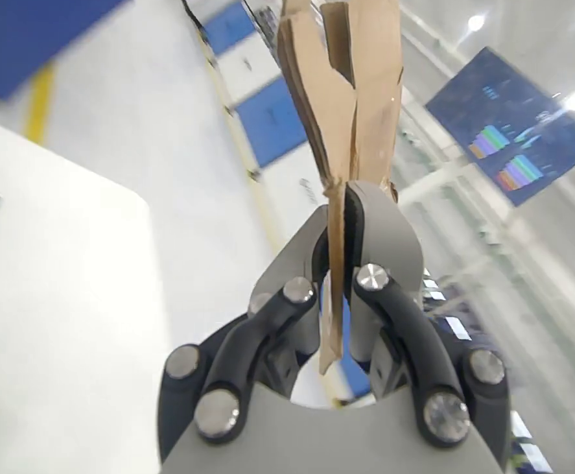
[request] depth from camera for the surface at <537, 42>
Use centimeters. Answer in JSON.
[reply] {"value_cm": 312.9}
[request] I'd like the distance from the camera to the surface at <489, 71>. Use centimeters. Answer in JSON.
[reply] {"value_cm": 276.6}
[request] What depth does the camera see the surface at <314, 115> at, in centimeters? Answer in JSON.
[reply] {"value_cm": 9.1}
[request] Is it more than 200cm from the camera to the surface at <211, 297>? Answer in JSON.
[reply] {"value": true}
